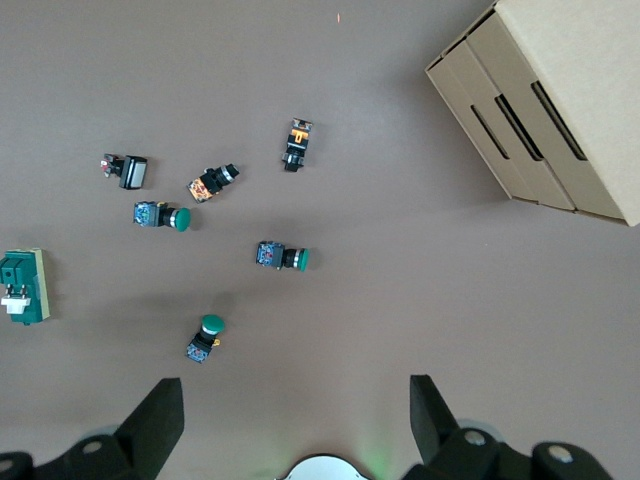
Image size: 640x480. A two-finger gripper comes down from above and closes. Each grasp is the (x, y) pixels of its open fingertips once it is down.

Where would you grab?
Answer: [[98, 169], [154, 173]]

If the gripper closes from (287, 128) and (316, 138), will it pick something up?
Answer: Yes

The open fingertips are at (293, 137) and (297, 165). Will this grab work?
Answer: No

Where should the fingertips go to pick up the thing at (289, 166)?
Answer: [[281, 142], [313, 152]]

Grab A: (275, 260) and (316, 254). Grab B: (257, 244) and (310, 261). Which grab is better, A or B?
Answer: B

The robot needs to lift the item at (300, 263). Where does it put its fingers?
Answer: [[280, 270], [287, 237]]

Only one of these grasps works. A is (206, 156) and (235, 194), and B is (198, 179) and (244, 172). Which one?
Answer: A

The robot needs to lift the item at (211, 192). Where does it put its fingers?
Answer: [[204, 164], [227, 194]]

